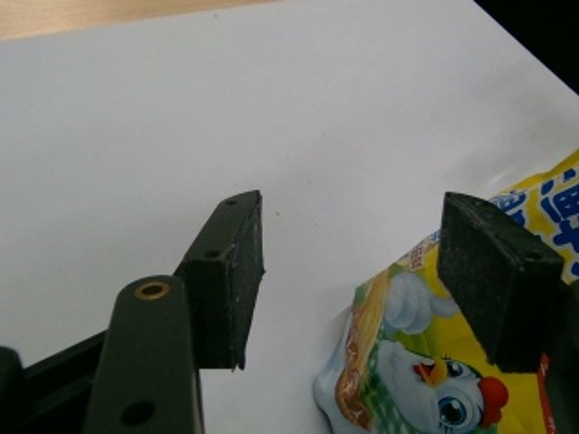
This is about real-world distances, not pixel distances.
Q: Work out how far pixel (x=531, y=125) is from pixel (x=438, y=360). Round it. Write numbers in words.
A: thirty-nine centimetres
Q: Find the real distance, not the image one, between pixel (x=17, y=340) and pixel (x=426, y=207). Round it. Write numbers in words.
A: twenty-seven centimetres
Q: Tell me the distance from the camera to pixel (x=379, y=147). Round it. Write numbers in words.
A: thirty-two centimetres
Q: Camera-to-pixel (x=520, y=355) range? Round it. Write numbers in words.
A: seven centimetres
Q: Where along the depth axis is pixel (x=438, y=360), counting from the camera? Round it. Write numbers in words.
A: fourteen centimetres
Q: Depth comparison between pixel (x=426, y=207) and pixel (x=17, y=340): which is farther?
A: pixel (x=426, y=207)
